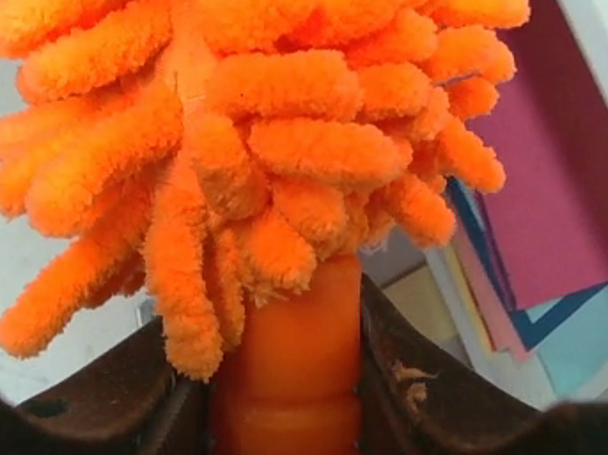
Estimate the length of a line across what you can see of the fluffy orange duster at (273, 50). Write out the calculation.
Real size ≈ 7.5 cm
Edge pixels: (18, 82), (523, 20)
Size in pixels = √((523 - 18)² + (82 - 20)²) = 509 px
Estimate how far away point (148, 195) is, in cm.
9.4
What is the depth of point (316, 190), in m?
0.089
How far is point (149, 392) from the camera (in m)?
0.081
